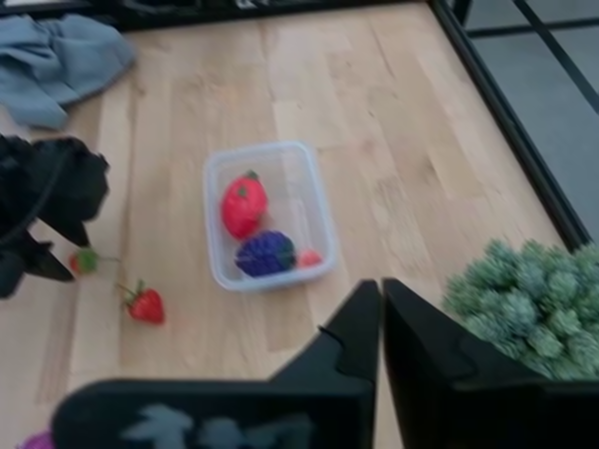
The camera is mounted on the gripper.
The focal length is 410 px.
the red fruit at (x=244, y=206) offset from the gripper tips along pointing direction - 31.1 centimeters
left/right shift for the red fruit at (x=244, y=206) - left by 11.1 centimeters
